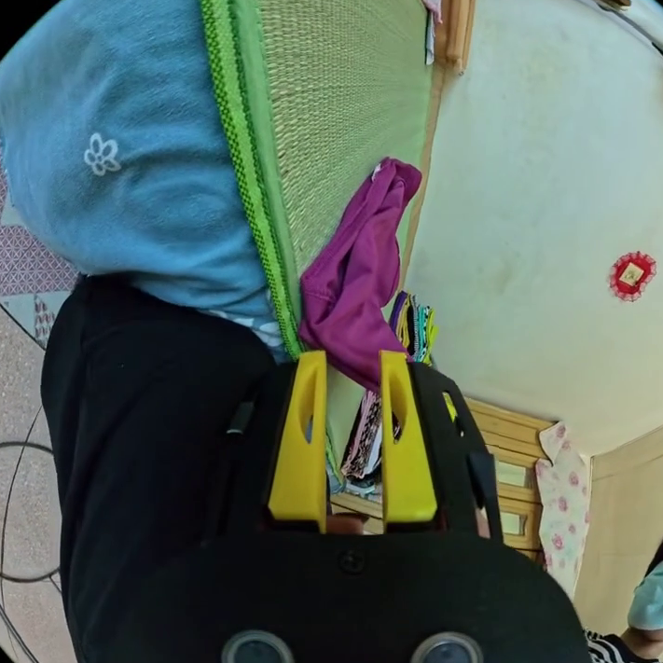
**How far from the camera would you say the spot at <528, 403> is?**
~1.86 m.

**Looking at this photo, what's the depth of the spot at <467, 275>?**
~1.32 m.

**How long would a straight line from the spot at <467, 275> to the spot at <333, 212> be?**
~1.34 m.

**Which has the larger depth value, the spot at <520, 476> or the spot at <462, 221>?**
The spot at <520, 476>.

